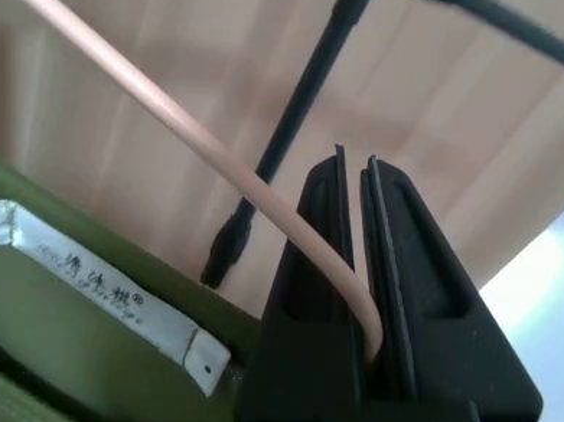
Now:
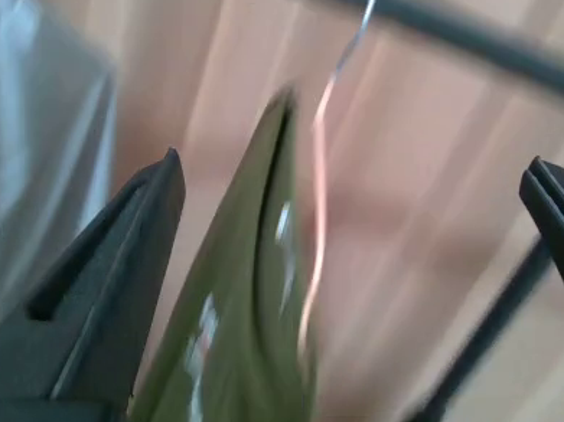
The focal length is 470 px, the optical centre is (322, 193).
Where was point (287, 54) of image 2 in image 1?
out of view
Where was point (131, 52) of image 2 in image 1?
out of view
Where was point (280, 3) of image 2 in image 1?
out of view
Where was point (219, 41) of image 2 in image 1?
out of view
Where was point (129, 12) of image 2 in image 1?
out of view
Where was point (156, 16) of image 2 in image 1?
out of view
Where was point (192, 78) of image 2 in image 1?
out of view
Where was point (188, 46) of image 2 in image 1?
out of view
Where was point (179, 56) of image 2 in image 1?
out of view
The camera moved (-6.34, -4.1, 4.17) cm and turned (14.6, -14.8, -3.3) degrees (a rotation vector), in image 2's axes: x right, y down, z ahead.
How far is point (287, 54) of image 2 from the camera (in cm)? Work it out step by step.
Same point in image 1: out of view, so can't triangulate
Estimated depth ≈ 46.9 cm
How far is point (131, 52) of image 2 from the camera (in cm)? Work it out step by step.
Same point in image 1: out of view, so can't triangulate
Estimated depth ≈ 47.4 cm
